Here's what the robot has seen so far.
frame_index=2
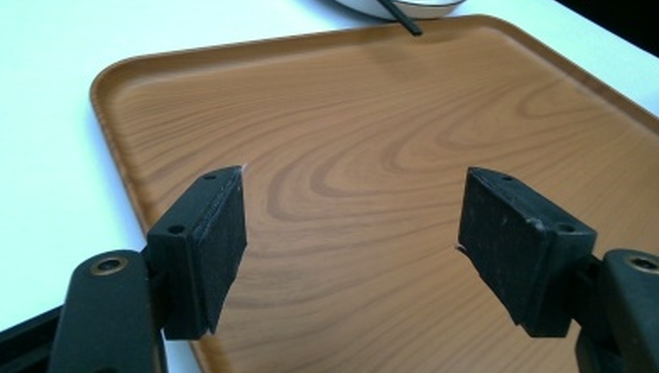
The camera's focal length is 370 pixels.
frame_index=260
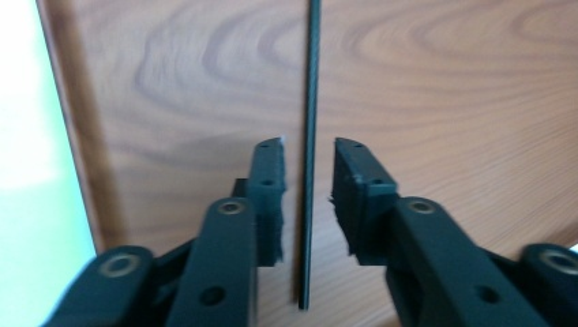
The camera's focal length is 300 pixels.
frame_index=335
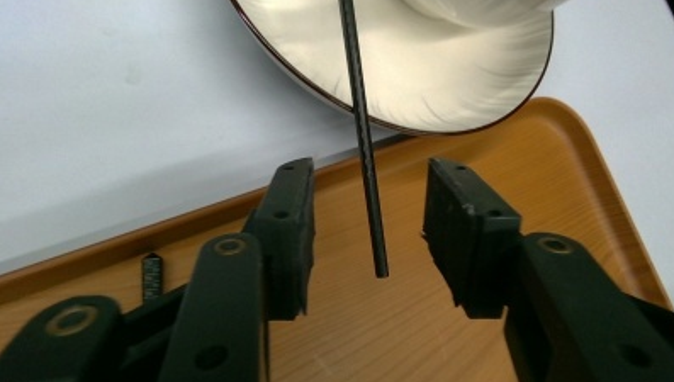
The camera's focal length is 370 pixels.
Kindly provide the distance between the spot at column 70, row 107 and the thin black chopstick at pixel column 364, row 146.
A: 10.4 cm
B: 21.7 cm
A
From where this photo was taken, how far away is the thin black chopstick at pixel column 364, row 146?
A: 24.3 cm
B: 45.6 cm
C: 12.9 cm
C
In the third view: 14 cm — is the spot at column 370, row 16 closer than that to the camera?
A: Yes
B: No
B
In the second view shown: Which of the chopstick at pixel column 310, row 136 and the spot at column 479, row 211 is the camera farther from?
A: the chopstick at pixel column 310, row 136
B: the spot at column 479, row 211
B
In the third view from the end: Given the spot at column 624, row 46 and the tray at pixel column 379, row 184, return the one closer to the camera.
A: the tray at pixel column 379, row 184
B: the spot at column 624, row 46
A
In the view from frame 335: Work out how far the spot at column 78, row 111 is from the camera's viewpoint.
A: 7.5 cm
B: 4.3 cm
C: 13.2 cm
C
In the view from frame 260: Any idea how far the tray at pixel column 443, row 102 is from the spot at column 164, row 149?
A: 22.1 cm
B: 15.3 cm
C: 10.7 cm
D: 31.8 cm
B
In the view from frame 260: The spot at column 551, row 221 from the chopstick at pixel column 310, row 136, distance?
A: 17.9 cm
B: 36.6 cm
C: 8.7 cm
A
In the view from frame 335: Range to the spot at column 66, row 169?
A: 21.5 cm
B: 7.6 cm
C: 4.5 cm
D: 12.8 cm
D
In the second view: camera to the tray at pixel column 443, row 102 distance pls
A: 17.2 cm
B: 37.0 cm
A
